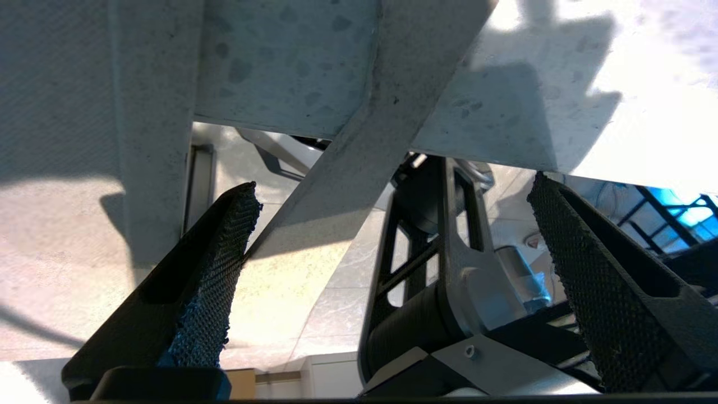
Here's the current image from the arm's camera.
Need depth of point column 396, row 324 from the camera.
41.6 cm

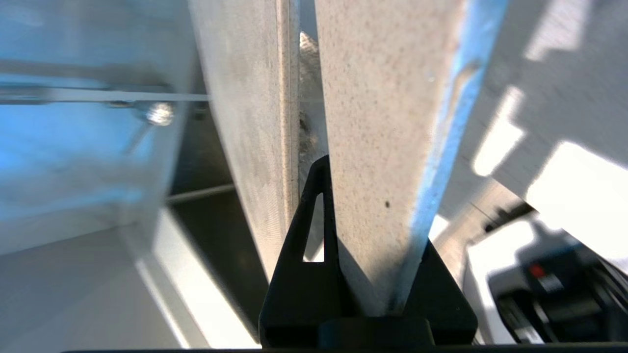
Need depth of point column 515, row 141 from the camera.
26.1 cm

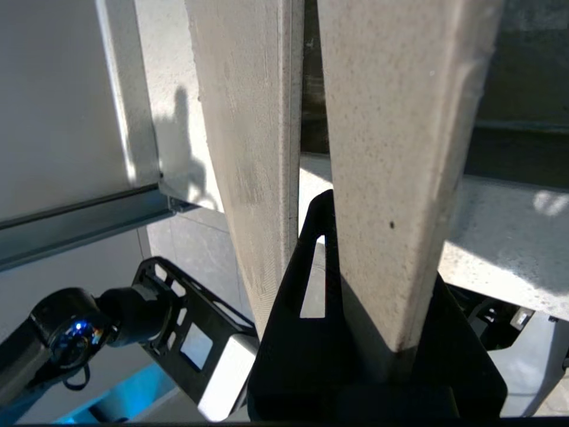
Need depth of point column 78, row 314 from the camera.
49.6 cm

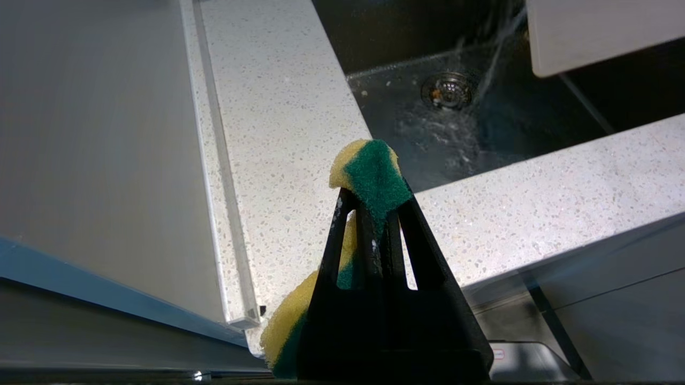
Need depth of point column 486, row 262 from the camera.
32.3 cm

